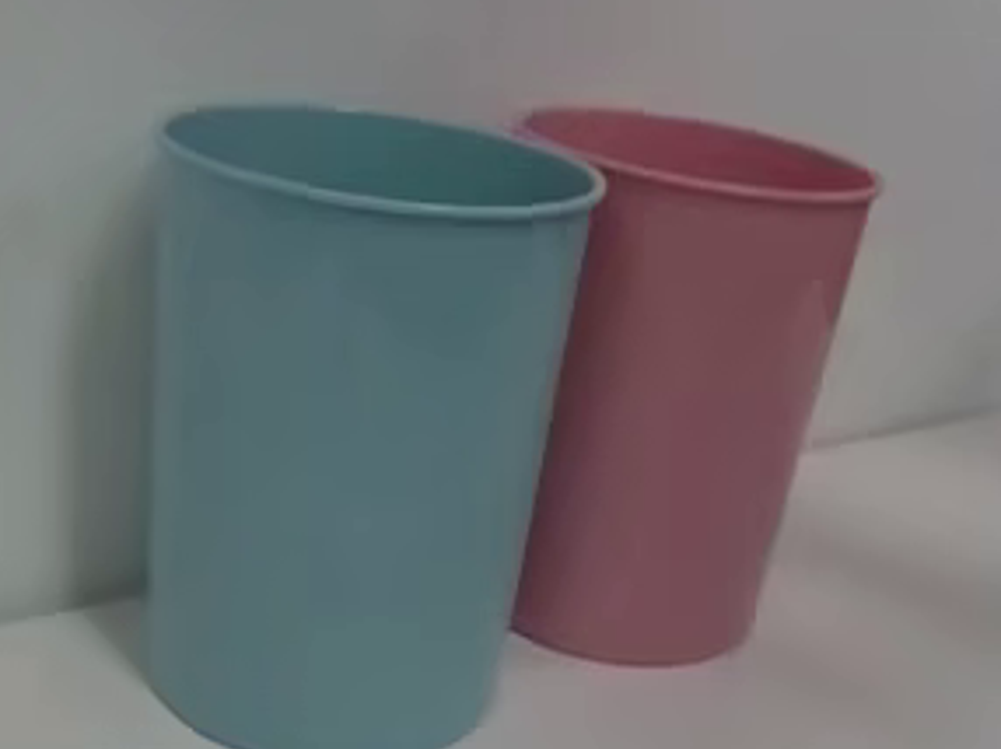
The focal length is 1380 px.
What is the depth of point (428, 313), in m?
0.435
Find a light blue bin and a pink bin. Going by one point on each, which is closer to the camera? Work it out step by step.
Light blue bin: at (355, 439), depth ≈ 45.1 cm
Pink bin: at (684, 400), depth ≈ 54.6 cm
Compare the depths: 45.1 < 54.6
Closer to the camera: light blue bin
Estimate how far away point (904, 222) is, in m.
0.850
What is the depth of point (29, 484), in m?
0.561
